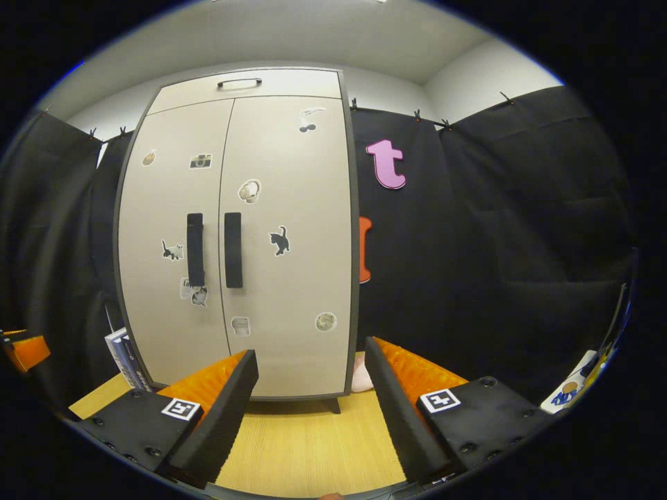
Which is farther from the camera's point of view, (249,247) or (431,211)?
(431,211)

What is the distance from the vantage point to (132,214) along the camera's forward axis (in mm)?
346

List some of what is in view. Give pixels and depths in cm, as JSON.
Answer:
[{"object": "pink plush toy", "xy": [360, 378], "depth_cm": 66.4}]

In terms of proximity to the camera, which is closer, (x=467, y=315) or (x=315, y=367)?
(x=315, y=367)

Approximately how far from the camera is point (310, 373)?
0.456 m

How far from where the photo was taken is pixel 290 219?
419 mm

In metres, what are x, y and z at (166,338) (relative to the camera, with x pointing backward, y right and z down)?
(-0.377, -0.388, 0.240)

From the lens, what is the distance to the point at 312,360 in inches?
17.80

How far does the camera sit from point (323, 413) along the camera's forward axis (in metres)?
0.543

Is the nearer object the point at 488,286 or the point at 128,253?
the point at 128,253

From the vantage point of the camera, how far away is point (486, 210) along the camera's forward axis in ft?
2.694

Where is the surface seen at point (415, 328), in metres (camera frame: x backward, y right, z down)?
(-1.141, 0.482, 0.496)

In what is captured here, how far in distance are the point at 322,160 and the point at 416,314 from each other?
107.2 cm

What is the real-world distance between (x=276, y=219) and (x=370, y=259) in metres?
0.736

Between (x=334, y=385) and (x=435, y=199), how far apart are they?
3.440ft

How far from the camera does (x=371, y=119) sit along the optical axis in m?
1.061

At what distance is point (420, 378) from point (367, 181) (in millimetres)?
1080

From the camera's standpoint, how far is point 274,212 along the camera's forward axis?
0.411m
